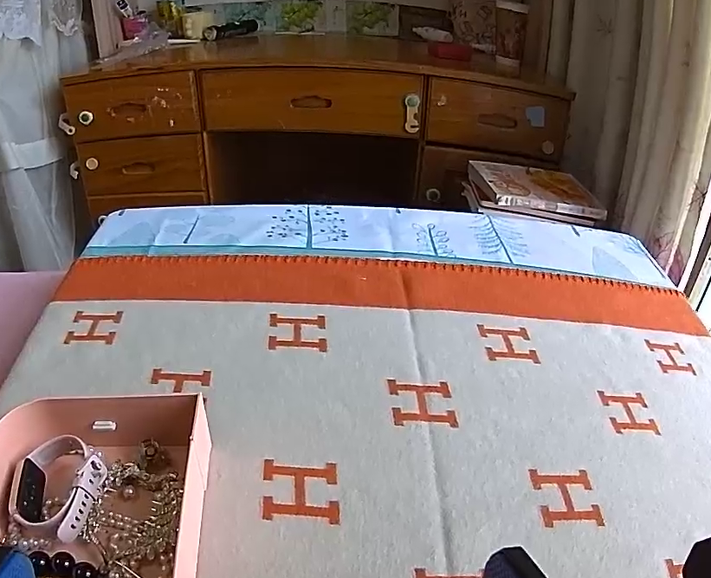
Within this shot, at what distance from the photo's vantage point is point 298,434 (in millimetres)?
334

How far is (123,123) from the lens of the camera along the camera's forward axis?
3.740 feet

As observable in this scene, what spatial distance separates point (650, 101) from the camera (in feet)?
2.533

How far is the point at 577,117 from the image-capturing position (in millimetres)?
1130

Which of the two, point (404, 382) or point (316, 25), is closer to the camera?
point (404, 382)

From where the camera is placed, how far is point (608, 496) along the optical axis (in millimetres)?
309

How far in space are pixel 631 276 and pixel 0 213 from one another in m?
1.365

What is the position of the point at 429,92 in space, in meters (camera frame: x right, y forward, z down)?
(0.173, 1.114, -0.434)

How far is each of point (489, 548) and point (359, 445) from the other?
0.106 meters

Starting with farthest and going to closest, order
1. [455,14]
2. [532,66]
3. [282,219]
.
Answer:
[455,14], [532,66], [282,219]

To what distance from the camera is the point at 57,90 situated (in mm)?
1159

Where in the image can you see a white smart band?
(57, 486)

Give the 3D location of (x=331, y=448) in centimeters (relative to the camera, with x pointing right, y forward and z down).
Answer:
(-1.4, 32.7, 10.0)

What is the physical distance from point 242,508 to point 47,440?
13.6cm

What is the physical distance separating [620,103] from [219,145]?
922 mm

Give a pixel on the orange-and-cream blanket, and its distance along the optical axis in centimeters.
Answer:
(429, 508), 29.5 centimeters

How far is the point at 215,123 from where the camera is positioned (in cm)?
116.0

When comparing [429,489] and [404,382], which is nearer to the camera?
[429,489]

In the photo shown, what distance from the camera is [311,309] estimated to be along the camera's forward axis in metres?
0.445

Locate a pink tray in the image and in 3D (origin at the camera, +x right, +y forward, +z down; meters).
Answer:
[184, 574], at (-0.079, 0.217, 0.134)
